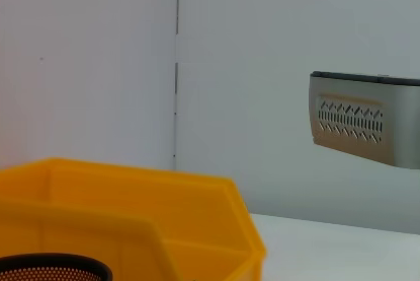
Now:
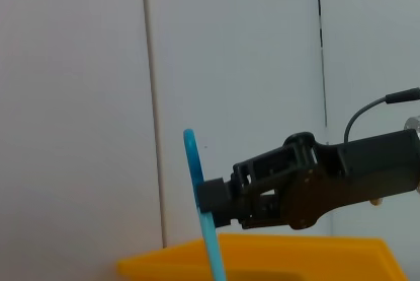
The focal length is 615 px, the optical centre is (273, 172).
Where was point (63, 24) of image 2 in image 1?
out of view
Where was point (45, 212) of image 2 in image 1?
out of view
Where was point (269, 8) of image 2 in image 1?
out of view
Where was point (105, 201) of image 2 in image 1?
out of view
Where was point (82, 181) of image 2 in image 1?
out of view
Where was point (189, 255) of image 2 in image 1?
[17, 182]
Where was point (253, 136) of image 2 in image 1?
[96, 50]
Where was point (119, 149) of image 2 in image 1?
out of view
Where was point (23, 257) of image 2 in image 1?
out of view
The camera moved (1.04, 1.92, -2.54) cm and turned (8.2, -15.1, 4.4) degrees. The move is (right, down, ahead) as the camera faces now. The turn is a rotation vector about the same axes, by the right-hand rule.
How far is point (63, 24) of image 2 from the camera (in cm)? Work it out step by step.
Same point in image 1: out of view, so can't triangulate
Estimated depth ≈ 49.3 cm
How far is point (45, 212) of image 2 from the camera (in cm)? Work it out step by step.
Same point in image 1: out of view, so can't triangulate
Estimated depth ≈ 47.3 cm
